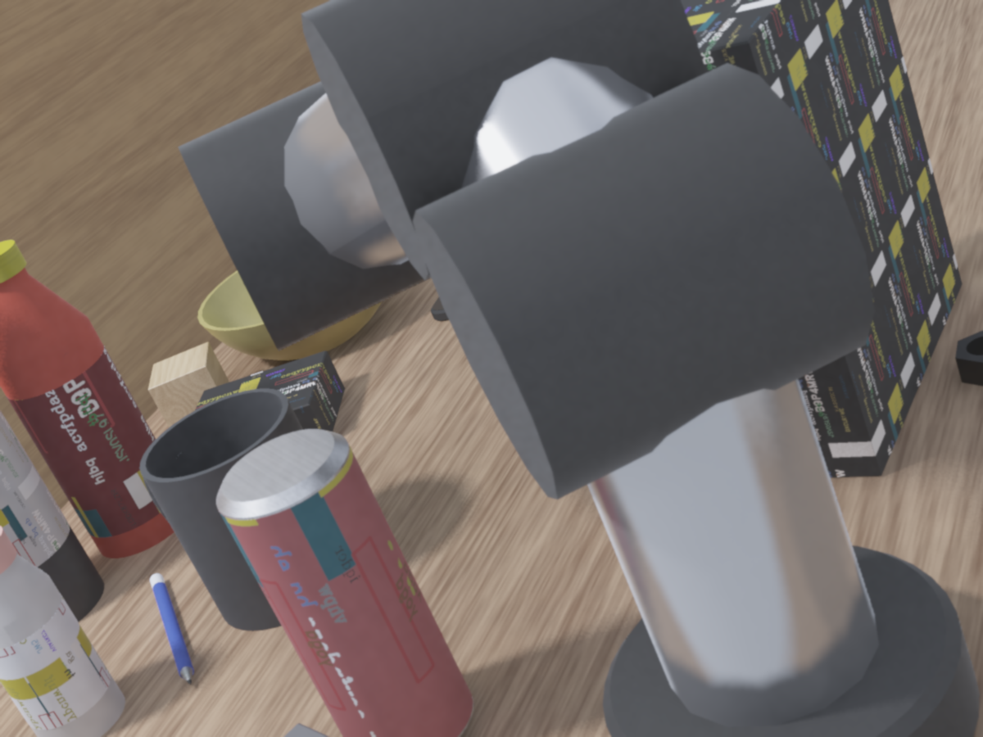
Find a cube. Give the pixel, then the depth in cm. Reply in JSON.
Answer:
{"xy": [184, 381], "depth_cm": 92.5}

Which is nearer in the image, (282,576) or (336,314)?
(282,576)

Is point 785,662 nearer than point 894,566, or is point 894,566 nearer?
point 785,662

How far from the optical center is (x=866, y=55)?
0.647 meters

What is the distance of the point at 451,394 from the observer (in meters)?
0.851

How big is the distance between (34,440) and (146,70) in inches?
28.05

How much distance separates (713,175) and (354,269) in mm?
226

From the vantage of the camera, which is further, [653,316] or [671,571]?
[671,571]

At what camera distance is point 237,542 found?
0.536 m

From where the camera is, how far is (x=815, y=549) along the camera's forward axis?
0.453m

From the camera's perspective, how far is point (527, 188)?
1.342 feet

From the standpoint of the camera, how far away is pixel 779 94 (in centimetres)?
56.3

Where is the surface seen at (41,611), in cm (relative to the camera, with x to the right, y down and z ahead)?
(-20.0, 10.8, 65.3)

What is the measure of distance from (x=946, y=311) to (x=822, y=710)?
1.000 feet

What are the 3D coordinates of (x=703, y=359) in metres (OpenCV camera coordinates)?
(0.058, -0.002, 0.404)

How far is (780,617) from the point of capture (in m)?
0.454

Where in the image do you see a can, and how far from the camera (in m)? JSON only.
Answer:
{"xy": [343, 589], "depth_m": 0.534}

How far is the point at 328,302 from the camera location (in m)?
0.602

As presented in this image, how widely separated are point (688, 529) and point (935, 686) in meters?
0.099
